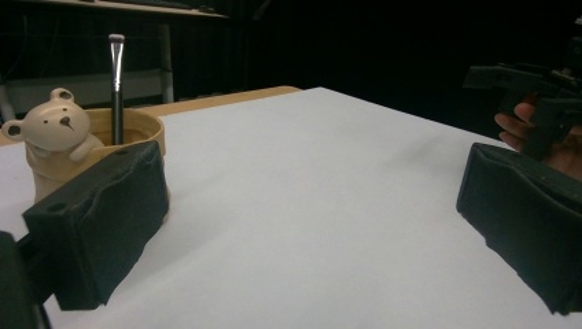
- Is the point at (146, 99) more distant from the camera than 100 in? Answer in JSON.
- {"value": false}
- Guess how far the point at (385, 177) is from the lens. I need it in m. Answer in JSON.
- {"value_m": 0.35}
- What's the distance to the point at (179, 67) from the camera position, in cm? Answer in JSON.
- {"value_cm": 202}
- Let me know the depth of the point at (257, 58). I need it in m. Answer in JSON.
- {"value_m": 1.51}
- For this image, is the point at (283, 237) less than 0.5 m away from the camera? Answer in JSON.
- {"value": true}
